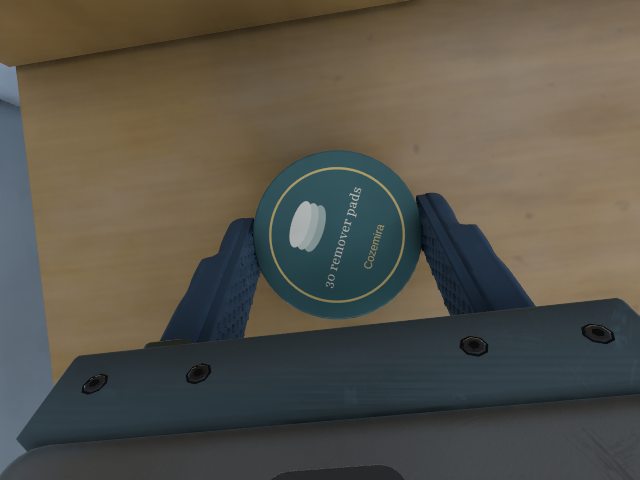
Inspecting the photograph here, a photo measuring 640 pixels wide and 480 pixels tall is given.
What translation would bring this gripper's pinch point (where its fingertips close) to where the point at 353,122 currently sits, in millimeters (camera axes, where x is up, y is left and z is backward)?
(58, -11, -46)

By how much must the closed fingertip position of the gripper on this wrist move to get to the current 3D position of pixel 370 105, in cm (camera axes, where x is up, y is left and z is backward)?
(6.7, -2.0, -4.5)

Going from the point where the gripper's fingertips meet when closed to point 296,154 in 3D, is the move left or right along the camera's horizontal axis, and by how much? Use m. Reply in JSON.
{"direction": "left", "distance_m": 0.020}

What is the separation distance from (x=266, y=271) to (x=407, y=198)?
0.201 feet

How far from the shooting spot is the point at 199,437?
61mm

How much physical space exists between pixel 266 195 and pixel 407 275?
6.3cm

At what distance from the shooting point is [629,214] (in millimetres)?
199

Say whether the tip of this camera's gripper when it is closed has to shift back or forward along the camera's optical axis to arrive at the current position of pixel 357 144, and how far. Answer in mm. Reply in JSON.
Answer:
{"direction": "forward", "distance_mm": 46}

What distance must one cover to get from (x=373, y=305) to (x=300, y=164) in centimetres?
6.1

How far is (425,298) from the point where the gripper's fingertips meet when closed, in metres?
0.076

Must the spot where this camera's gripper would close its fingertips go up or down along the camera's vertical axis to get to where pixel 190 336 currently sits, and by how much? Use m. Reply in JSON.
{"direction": "down", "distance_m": 0.031}

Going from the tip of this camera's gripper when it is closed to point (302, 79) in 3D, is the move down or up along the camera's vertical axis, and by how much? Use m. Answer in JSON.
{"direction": "up", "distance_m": 0.082}

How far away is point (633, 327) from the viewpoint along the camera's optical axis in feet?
0.218

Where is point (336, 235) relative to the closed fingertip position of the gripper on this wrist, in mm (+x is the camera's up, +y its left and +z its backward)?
(-4, 1, 14)

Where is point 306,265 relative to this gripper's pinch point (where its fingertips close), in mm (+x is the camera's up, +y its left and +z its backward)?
(-15, 12, 13)

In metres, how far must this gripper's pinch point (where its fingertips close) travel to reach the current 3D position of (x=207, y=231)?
0.088

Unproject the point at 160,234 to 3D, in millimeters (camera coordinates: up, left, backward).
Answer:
(3, 90, -219)

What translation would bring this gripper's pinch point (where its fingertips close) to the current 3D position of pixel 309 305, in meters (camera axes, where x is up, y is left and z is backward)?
(-0.031, 0.011, 0.013)

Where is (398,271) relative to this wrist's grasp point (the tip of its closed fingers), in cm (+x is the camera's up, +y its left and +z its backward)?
(-1.8, -2.3, 1.5)

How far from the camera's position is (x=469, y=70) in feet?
0.672
